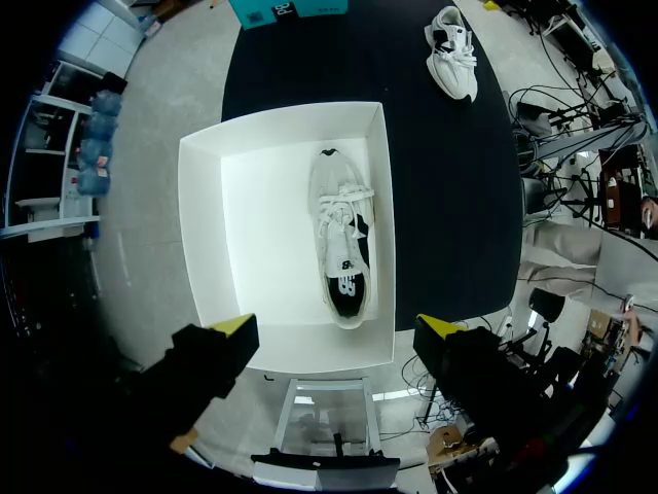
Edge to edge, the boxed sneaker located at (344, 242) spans 84 millimetres.
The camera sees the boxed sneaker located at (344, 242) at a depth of 319 millimetres.
